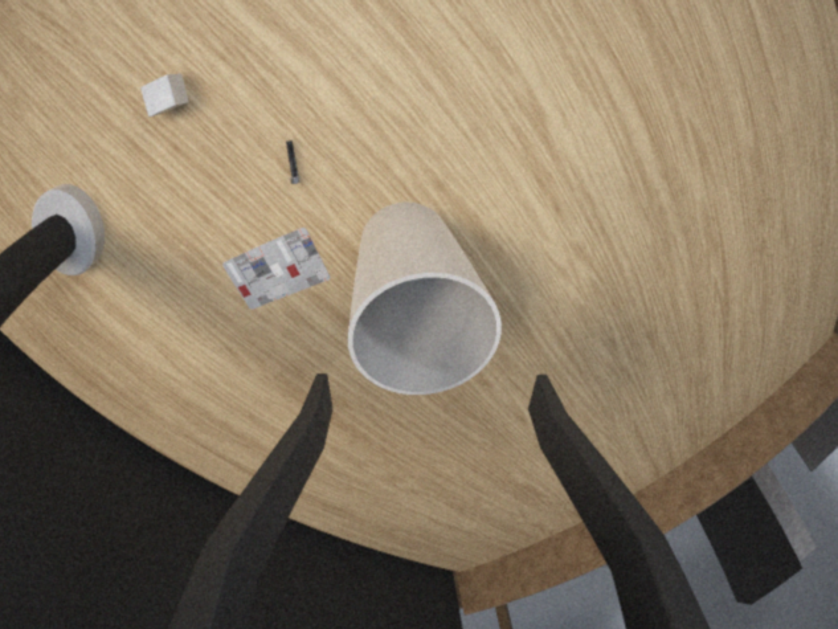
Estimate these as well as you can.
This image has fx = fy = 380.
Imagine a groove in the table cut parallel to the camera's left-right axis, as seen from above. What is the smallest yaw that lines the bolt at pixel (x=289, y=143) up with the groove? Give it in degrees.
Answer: 87
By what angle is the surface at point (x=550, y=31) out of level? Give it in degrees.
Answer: 0
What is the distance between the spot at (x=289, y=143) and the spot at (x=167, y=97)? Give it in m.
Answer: 0.102
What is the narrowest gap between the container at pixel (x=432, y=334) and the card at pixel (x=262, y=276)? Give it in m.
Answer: 0.034
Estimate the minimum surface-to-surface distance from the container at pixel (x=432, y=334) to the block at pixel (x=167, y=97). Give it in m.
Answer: 0.177
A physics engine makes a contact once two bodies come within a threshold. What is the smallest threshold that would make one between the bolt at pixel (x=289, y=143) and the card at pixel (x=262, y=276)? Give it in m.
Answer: 0.040
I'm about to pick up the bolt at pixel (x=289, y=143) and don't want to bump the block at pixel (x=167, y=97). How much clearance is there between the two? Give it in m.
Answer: 0.088
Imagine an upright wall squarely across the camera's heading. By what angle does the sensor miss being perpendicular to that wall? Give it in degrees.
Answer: 36
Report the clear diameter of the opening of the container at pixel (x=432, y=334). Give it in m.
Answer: 0.082
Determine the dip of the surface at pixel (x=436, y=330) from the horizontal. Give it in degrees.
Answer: 87
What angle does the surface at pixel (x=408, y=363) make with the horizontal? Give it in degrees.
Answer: 88
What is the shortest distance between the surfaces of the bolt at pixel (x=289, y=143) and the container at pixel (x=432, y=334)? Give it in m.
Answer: 0.063
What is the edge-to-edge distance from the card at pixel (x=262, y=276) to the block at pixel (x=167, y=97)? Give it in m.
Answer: 0.137
